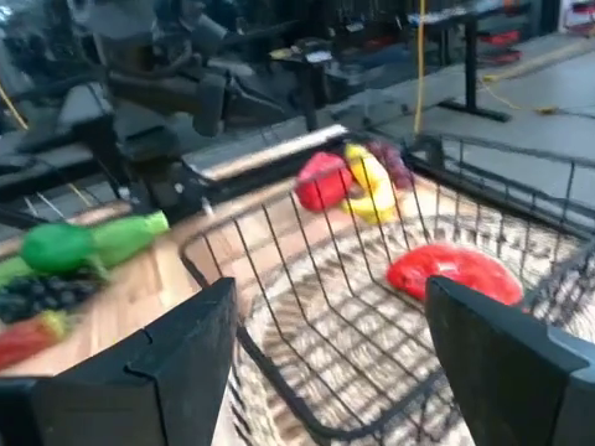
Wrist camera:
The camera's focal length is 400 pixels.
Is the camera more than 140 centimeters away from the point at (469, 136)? yes
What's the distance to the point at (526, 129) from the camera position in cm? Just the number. 264.7
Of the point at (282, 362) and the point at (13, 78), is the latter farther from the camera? yes
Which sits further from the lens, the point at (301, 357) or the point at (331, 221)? point at (331, 221)
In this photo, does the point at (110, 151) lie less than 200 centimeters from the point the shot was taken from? yes
